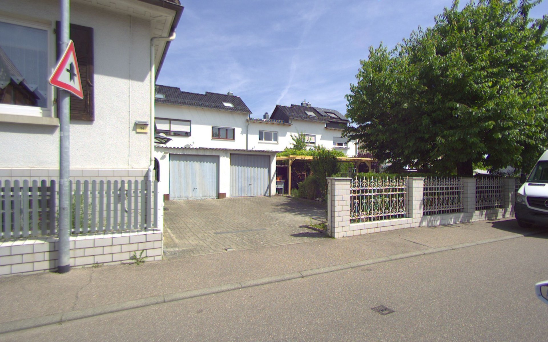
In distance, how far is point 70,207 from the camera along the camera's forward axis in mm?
4851

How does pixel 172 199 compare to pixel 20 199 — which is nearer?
pixel 20 199

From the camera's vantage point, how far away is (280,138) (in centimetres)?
3203

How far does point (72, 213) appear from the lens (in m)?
4.55

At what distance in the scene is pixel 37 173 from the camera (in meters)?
4.85

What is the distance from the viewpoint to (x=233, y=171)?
1525 centimetres

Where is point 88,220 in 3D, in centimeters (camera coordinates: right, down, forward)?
(-342, 83, 514)

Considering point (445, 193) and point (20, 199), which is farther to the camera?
point (445, 193)

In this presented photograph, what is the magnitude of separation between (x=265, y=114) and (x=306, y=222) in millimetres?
29420

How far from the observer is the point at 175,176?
45.0 feet

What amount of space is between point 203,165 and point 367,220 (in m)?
9.29

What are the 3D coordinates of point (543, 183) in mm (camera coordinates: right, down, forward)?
(7852, 289, 8236)

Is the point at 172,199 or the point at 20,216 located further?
the point at 172,199

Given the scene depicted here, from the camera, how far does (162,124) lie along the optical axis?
85.6 feet

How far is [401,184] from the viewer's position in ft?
26.8

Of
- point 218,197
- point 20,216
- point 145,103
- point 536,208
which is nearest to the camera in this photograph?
point 20,216

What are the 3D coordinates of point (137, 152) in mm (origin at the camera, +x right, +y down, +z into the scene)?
(-2807, -399, 5672)

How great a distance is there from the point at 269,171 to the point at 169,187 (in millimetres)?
5527

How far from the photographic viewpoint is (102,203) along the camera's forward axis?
4527 millimetres

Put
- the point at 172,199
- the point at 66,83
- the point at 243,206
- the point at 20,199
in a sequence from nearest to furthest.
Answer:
the point at 20,199 → the point at 66,83 → the point at 243,206 → the point at 172,199

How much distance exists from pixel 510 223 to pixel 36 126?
12695mm

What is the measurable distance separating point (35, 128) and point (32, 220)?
1.69m

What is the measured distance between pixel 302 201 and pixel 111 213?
965cm
